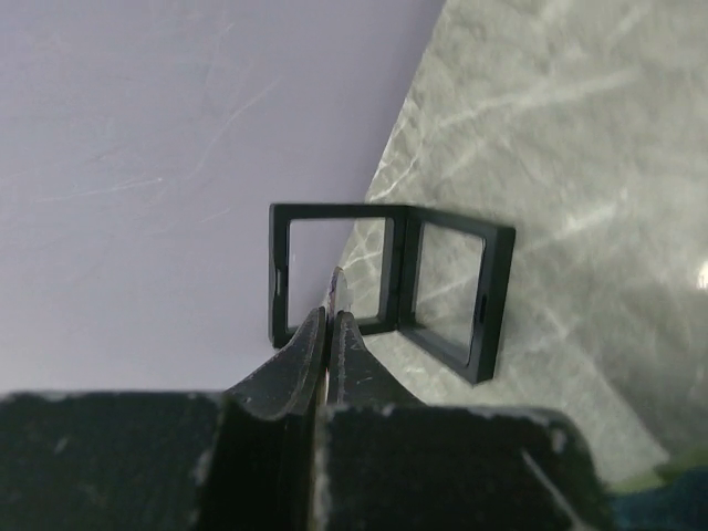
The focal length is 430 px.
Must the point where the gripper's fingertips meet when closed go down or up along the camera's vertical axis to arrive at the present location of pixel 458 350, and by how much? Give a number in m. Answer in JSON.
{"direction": "down", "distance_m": 0.021}

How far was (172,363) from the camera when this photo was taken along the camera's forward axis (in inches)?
17.07

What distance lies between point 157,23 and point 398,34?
127 millimetres

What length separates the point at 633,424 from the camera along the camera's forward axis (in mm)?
132

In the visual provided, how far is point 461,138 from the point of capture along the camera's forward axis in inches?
7.78

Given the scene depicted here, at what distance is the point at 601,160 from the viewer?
0.453 feet

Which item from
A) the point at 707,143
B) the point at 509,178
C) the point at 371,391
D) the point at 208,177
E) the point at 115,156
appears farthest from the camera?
the point at 208,177

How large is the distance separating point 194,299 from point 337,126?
0.194 meters

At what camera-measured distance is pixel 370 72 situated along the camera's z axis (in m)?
0.257

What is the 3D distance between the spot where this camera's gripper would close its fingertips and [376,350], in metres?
0.141

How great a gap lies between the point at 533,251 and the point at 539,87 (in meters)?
0.060

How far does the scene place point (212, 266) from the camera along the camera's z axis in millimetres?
344

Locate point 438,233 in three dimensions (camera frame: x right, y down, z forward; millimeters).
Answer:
(43, -17, 217)

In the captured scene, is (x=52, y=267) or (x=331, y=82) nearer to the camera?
(x=331, y=82)

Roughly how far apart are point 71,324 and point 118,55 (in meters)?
0.231

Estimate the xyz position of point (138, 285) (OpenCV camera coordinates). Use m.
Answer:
(-0.166, 0.014, 0.335)

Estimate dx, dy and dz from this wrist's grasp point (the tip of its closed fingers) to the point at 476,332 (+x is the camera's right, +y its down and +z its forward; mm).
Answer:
(58, 9, 33)

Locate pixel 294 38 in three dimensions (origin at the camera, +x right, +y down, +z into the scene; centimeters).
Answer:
(-3.1, -12.3, 23.0)

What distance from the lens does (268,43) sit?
0.748 feet

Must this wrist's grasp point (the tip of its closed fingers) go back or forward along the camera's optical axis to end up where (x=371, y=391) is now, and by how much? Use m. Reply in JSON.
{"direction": "back", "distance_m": 0.069}

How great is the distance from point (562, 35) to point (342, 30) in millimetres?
126

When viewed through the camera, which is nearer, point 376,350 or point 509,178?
point 509,178

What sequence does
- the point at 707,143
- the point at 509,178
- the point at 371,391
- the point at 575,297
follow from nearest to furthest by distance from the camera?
the point at 371,391, the point at 707,143, the point at 575,297, the point at 509,178

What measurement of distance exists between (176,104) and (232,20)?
0.056 meters

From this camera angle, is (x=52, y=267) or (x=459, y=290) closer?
(x=459, y=290)

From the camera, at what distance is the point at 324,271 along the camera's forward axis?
37.8 centimetres

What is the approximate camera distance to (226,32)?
21.8 centimetres
